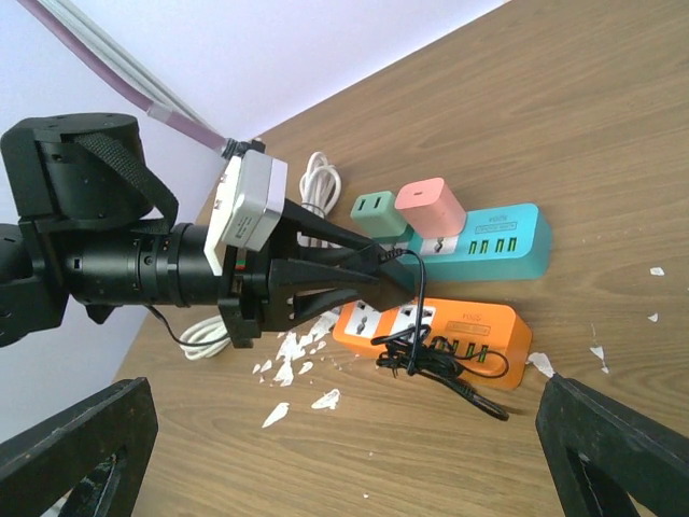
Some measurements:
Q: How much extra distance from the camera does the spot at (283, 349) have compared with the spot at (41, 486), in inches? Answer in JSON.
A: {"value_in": 15.5}
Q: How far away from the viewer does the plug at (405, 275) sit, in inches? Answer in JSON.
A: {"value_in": 12.2}
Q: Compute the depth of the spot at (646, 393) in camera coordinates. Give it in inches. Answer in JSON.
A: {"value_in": 9.2}
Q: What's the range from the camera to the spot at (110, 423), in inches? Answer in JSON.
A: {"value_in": 3.1}
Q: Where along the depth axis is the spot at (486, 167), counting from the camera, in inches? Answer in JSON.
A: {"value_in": 16.1}
